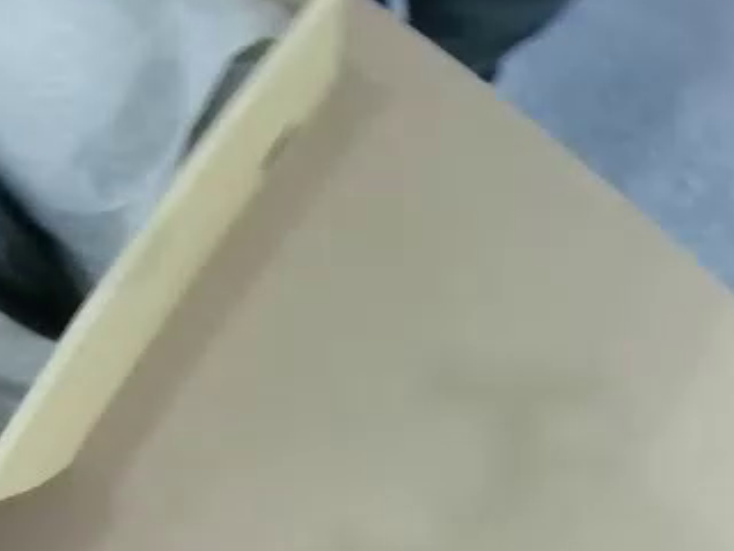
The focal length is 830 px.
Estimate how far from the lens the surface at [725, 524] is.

About 37.8 centimeters from the camera.

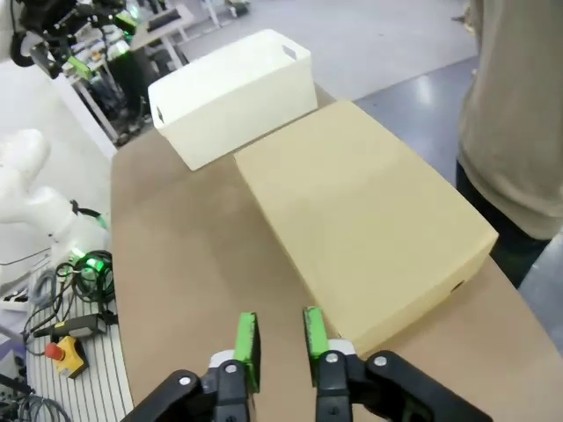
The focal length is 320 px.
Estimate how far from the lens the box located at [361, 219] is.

About 36.8 centimeters from the camera.

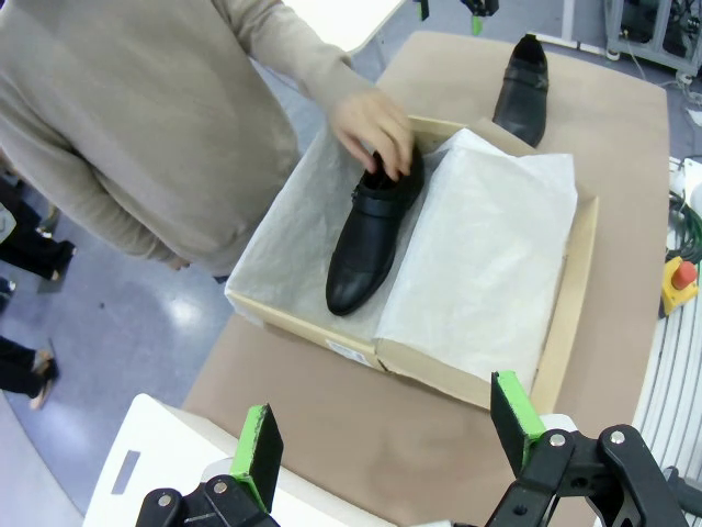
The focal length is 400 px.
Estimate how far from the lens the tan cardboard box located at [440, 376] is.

About 41.9 centimeters from the camera.

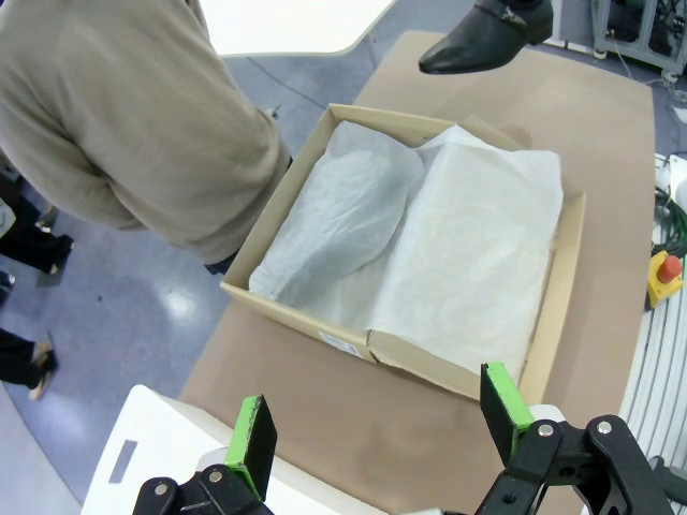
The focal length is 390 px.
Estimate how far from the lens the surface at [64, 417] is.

About 175.3 centimeters from the camera.

